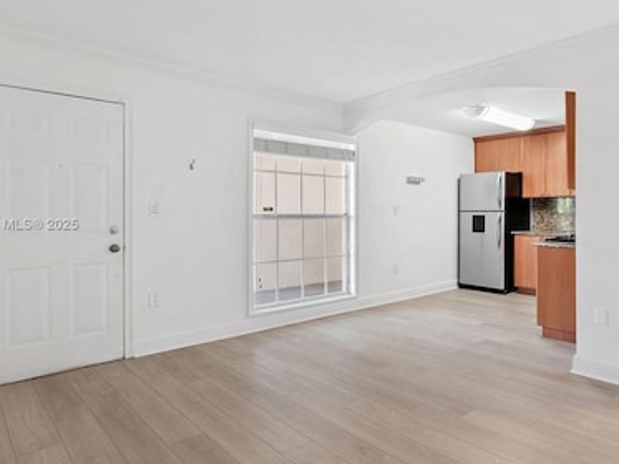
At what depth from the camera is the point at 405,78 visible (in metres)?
4.18

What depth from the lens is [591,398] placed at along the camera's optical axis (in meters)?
2.57

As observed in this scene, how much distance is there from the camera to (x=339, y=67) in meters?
3.95

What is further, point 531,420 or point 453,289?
point 453,289

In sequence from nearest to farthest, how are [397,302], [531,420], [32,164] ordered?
[531,420] → [32,164] → [397,302]

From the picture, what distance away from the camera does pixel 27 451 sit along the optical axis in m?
2.59

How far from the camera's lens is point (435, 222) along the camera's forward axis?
648cm

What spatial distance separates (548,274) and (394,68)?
2.44m

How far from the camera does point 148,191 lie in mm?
4150

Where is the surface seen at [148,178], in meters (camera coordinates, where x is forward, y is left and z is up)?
(4.15, 1.32, 0.47)

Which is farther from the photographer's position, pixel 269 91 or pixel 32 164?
pixel 269 91

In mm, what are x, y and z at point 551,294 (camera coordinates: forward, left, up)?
(3834, -2312, -595)

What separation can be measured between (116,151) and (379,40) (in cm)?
232

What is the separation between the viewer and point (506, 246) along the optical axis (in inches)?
243

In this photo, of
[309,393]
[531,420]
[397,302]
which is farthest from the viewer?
[397,302]

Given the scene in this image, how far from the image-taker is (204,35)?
135 inches

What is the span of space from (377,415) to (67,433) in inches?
67.1

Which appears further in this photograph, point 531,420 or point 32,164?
point 32,164

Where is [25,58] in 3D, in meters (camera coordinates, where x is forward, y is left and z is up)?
(3.65, 1.98, 1.26)

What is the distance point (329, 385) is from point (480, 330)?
1955mm

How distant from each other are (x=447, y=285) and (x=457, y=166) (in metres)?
1.92

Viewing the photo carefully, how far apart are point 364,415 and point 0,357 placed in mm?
2634

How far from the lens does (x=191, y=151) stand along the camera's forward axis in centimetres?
435
